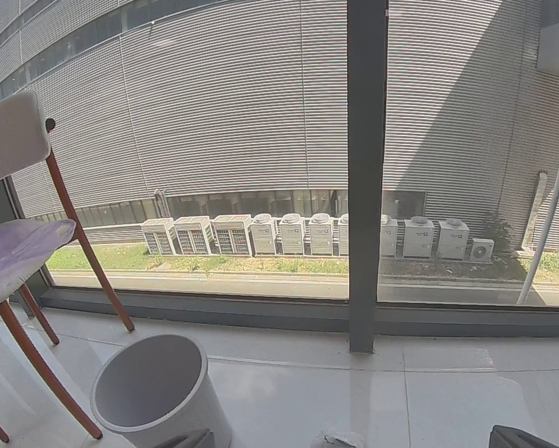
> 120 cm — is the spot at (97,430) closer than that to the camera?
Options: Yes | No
Yes
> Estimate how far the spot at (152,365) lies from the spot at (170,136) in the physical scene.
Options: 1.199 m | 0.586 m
0.586 m
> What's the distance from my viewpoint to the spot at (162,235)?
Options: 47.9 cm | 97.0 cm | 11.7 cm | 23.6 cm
97.0 cm
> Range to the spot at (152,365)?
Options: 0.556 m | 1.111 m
0.556 m
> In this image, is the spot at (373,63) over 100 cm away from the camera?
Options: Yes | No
No
